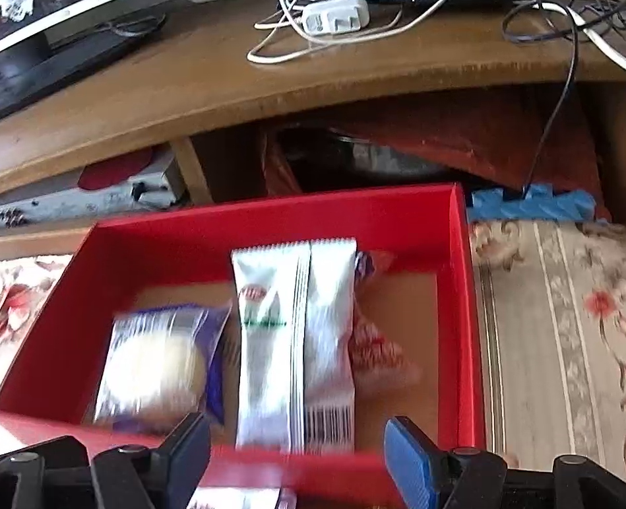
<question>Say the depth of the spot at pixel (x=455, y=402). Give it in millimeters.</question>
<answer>Somewhere near 265 mm.</answer>
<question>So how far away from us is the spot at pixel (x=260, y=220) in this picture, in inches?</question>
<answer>13.6 in or so.</answer>
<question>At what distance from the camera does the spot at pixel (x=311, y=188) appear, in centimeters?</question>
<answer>Roughly 46.3 cm.</answer>
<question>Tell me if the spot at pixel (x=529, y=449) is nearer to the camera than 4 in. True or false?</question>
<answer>false</answer>
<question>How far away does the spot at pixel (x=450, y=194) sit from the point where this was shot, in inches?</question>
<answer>It's about 12.1 in away.</answer>
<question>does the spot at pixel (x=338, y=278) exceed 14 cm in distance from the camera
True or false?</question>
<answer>true</answer>
